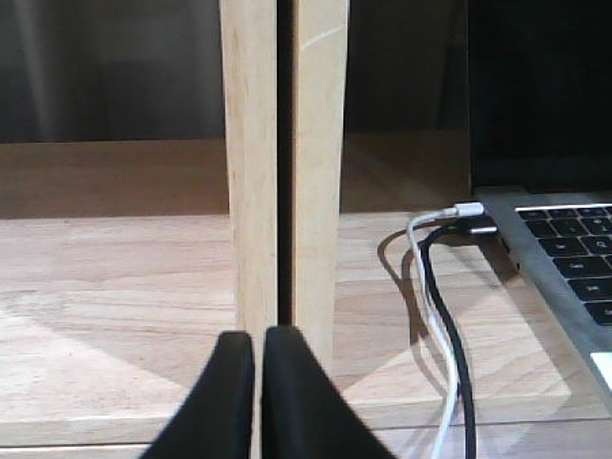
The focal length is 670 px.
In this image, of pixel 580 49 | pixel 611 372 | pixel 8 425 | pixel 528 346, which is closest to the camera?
pixel 8 425

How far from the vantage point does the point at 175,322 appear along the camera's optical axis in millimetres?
353

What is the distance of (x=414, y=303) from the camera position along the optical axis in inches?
14.79

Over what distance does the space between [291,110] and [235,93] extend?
0.082ft

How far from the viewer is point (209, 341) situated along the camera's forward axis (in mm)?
340

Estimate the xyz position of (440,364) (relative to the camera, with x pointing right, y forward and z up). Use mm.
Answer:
(65, 334, -66)

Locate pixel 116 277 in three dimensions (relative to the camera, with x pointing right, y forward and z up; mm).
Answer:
(-111, 386, -28)

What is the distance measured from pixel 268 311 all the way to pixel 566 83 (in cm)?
28.9

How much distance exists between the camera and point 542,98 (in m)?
0.46

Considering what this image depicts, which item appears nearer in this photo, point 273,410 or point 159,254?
point 273,410

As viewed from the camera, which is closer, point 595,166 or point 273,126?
point 273,126

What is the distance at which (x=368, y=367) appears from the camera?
13.17 inches

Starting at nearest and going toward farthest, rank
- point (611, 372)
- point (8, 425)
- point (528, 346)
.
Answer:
point (8, 425), point (611, 372), point (528, 346)

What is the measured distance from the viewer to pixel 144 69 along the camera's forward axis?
63.0 centimetres

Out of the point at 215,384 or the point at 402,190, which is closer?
the point at 215,384

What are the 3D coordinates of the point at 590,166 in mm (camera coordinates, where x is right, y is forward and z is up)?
(190, 465, 43)

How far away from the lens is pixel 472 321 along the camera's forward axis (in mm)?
364

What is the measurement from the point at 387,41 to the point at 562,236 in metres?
0.27

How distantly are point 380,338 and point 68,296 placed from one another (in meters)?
0.17

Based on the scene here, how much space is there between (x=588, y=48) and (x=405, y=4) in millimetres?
186

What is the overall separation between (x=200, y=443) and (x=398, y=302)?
0.996 feet

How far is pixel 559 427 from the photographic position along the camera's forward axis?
329 mm

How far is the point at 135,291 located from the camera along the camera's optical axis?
1.233 ft
